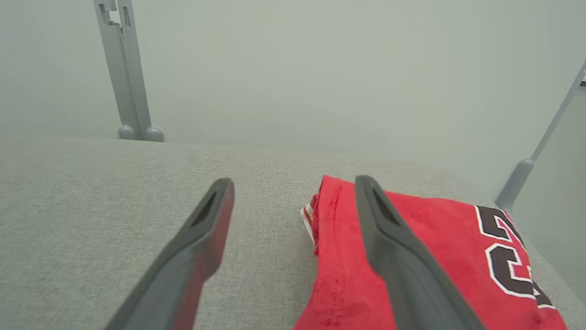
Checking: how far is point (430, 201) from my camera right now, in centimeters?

26.7

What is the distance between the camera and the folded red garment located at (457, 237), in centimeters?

24.2

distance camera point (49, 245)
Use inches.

9.8

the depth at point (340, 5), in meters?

0.590

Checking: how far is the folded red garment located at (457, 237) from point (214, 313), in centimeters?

19.4

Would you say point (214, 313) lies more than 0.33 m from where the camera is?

no

